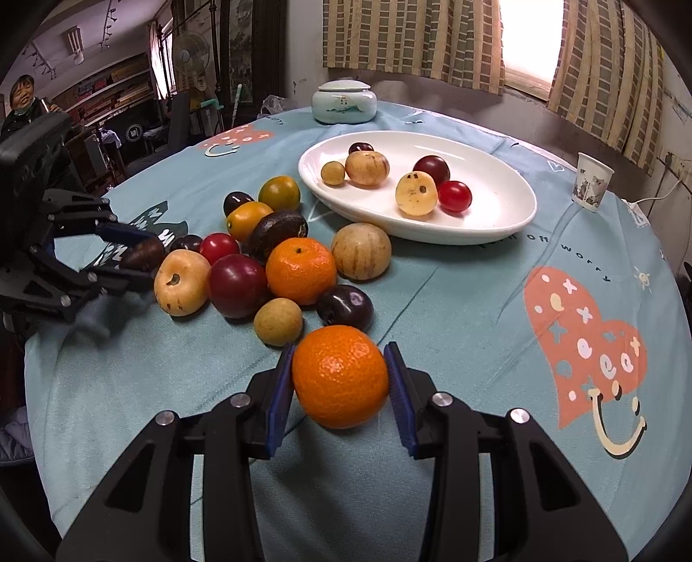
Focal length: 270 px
- Give a pixel on the white oval plate, and its distance along the optical axis in cm.
- (498, 203), 24.7 cm
- the depth at the dark plum located at (345, 305)?
- 14.4 cm
- Find a small tan fruit and give the pixel.
- (278, 322)
